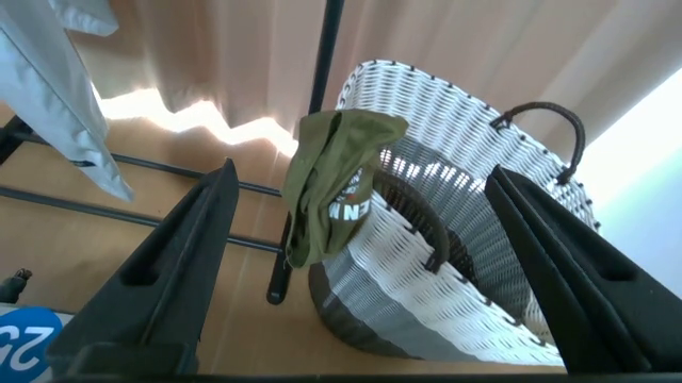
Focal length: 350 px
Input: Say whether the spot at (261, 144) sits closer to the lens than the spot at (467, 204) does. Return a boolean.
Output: False
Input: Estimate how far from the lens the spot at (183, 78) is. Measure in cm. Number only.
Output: 89.3
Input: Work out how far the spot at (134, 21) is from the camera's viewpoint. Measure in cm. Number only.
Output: 76.1
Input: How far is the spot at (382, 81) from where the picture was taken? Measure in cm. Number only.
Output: 63.2
